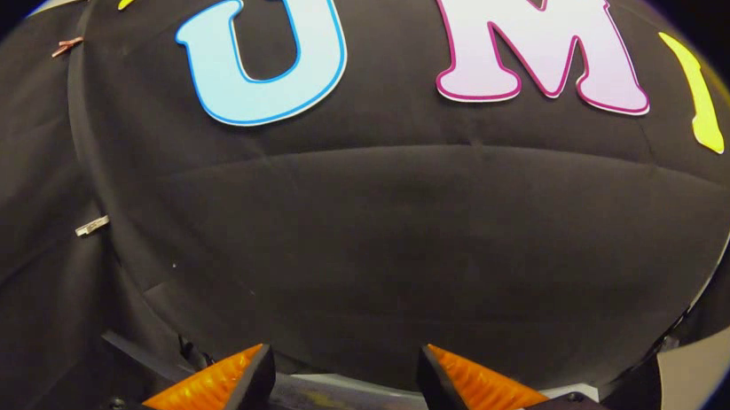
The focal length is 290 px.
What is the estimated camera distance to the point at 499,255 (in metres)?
0.42

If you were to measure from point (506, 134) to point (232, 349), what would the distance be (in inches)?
39.78

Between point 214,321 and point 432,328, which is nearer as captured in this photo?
point 432,328

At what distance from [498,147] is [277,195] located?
0.36 m

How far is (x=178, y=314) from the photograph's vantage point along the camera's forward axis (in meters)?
0.72

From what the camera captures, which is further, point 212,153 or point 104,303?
point 104,303

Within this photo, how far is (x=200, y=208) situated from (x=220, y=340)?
571 millimetres

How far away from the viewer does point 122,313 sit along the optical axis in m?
0.62

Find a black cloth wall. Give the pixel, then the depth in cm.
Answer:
(394,241), 46.3 cm

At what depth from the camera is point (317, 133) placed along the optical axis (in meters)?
0.42

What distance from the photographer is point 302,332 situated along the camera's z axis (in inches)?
24.77

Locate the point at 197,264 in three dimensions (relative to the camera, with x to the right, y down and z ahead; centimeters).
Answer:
(-41.7, 15.8, 62.3)

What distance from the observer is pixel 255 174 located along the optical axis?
47.7cm

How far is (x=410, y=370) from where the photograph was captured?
1.964ft

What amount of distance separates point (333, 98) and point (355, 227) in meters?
0.23

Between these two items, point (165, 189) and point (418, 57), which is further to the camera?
point (165, 189)

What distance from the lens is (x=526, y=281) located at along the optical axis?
42.6cm

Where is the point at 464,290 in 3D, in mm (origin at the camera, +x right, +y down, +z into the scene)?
(176, 165, 466)
